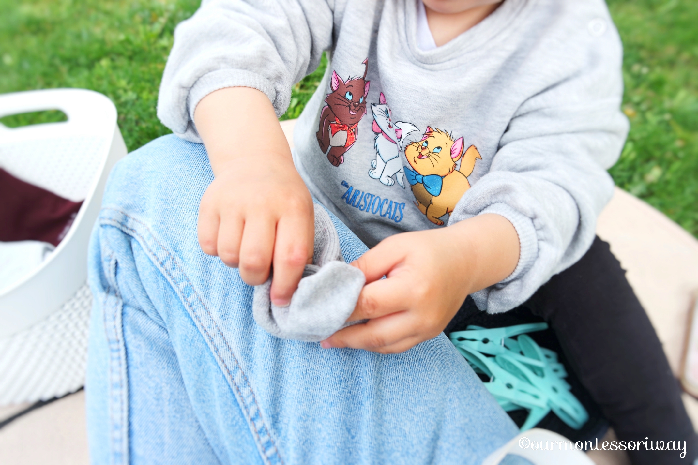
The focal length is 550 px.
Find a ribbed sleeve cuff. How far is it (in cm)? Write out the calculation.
Location: (523, 253)
Opposite edges: (494, 310), (522, 214)
Size in pixels = sqrt((522 - 494)^2 + (310 - 214)^2) = 100 px
Real size ≈ 6.9 cm
Distance from the camera = focal length * real size / size in pixels = 550 * 6.9 / 100 = 38.0 cm
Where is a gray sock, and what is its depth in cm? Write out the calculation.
Location: (313, 292)
Opposite edges: (284, 337), (338, 236)
Size in pixels = sqrt((338 - 284)^2 + (337 - 236)^2) = 115 px
Real size ≈ 6.3 cm
Distance from the camera = focal length * real size / size in pixels = 550 * 6.3 / 115 = 30.1 cm
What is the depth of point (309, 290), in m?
0.295
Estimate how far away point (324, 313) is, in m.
0.298
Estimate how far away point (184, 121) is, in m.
0.400
